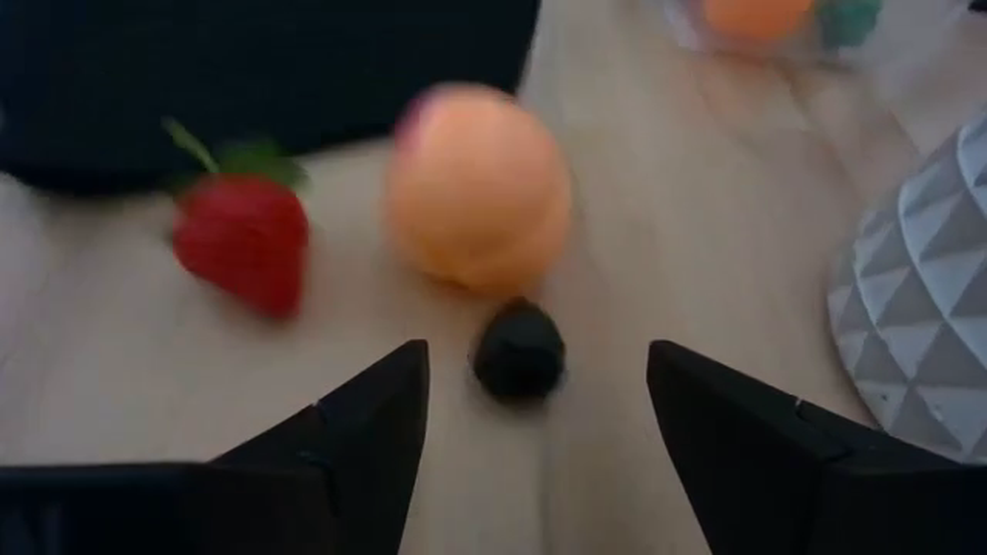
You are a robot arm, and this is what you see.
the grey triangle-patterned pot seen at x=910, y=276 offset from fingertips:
Right 3.6 inches, up 0.6 inches, forward 0.8 inches
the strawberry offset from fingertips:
Left 2.8 inches, up 1.1 inches, forward 0.7 inches
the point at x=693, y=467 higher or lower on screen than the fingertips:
Lower
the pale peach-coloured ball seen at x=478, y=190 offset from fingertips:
Left 0.6 inches, up 1.4 inches, forward 0.7 inches
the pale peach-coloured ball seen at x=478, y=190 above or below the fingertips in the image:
Above
